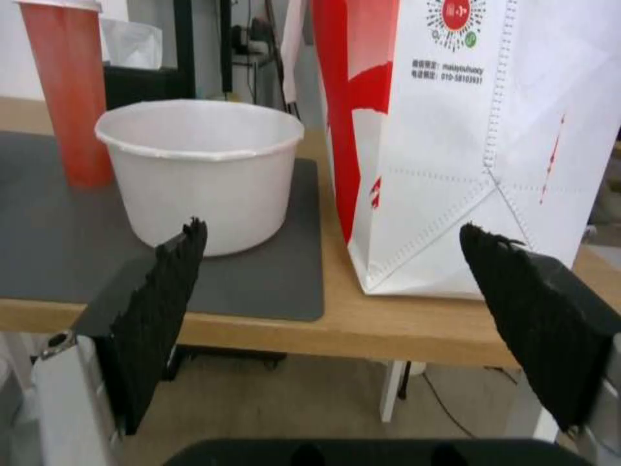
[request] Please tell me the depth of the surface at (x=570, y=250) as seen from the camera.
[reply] 28.9 cm.
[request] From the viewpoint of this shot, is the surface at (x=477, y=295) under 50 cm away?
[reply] Yes.
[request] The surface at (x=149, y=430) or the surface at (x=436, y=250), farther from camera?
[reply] The surface at (x=149, y=430).
